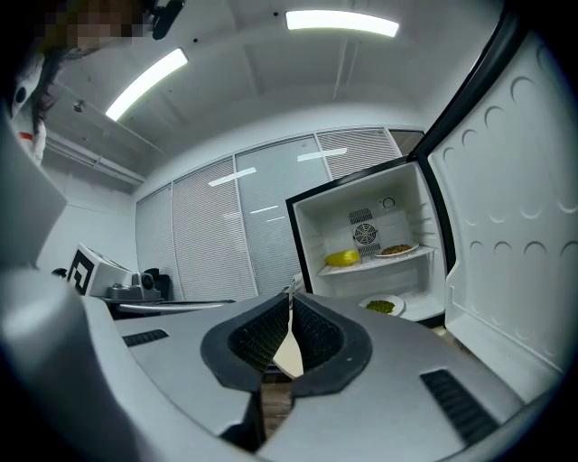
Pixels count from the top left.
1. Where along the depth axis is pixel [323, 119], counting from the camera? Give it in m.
around 1.604 m
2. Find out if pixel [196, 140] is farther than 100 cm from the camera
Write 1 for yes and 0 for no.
1
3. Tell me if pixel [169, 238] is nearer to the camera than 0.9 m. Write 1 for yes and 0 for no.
0
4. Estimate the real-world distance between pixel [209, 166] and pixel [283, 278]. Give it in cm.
around 180.1 cm
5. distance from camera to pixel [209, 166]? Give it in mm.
around 1684 mm
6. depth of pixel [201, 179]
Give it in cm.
around 167.2 cm
